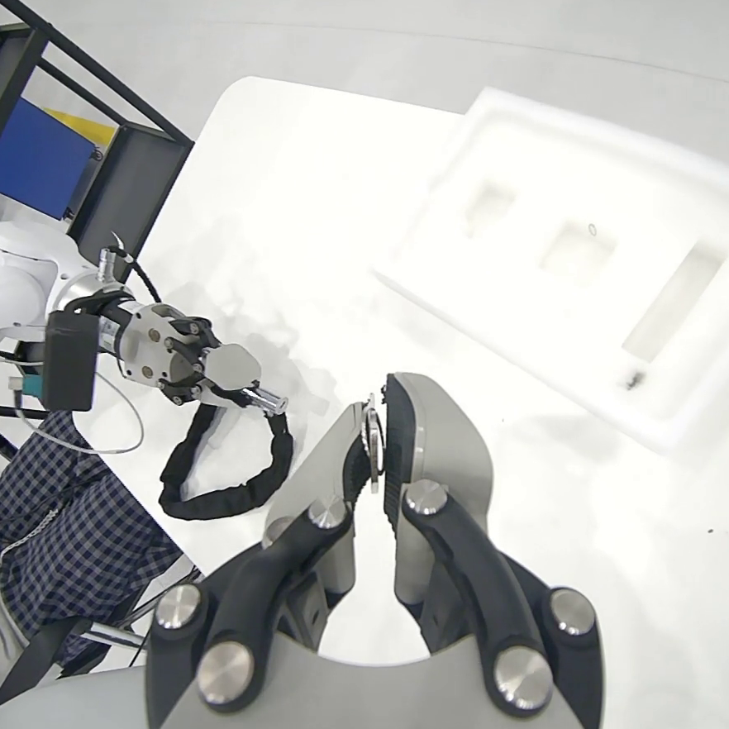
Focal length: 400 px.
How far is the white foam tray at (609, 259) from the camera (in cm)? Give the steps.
Physical span: about 20.5 cm
Edges: (527, 370), (665, 143)
Span in pixels = sqrt((665 - 527)^2 + (370 - 143)^2) = 266 px
Distance = focal length * physical span / span in pixels = 400 * 20.5 / 266 = 30.8 cm
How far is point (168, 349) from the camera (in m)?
0.350
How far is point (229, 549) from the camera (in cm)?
45.7
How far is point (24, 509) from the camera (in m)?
0.723
